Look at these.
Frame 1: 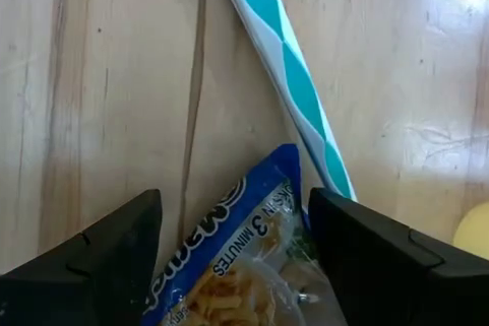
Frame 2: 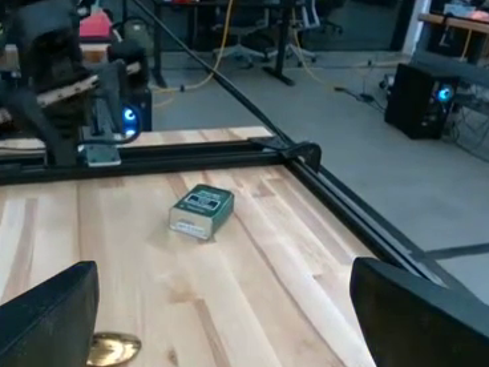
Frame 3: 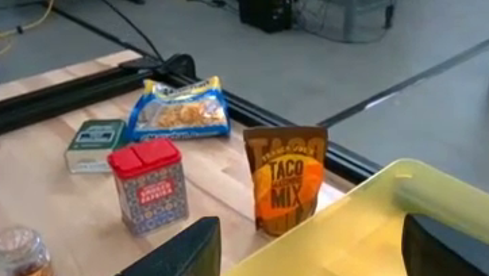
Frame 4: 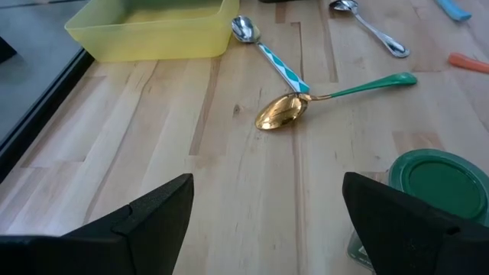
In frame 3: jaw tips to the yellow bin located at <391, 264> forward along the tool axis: 0.27 metres
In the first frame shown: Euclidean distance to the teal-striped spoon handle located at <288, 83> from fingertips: 0.04 metres
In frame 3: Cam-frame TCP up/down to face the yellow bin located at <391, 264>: down
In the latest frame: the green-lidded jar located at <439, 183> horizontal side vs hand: right
